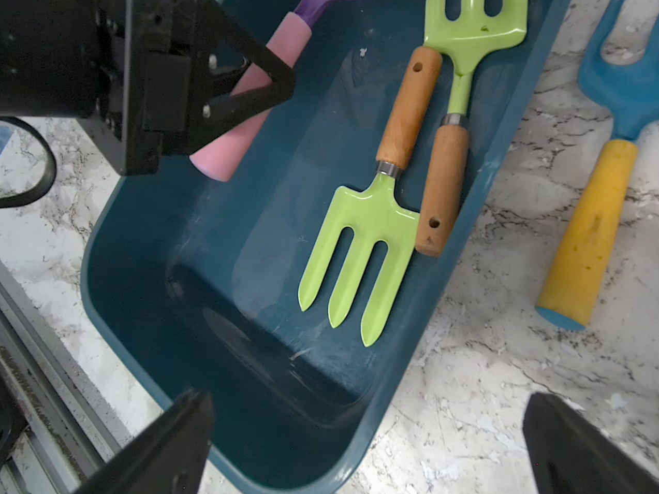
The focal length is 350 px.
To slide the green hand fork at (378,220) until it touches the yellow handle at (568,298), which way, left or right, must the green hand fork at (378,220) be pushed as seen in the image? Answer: Right.
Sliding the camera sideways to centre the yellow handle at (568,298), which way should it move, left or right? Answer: Right.
